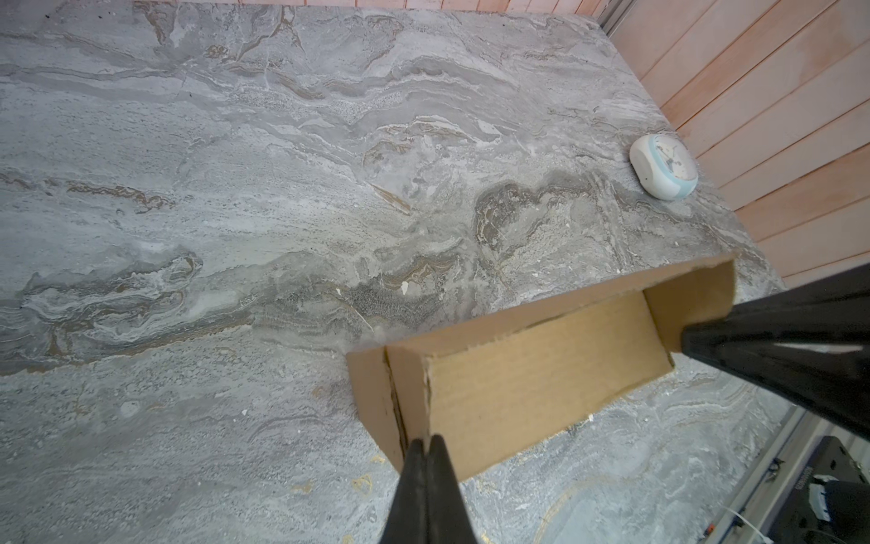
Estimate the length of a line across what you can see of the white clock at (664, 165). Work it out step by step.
Real size ≈ 10.2 cm
Edge pixels: (650, 134), (680, 198)
Apparent size = sqrt((680 - 650)^2 + (198 - 134)^2) = 71 px
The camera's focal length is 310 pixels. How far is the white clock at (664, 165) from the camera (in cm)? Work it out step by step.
Depth = focal length * real size / apparent size = 310 * 10.2 / 71 = 44.5 cm
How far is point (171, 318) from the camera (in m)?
0.23
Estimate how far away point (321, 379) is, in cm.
24.9
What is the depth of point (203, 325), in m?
0.24
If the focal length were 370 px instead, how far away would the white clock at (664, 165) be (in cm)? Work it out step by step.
Depth = focal length * real size / apparent size = 370 * 10.2 / 71 = 53.2 cm
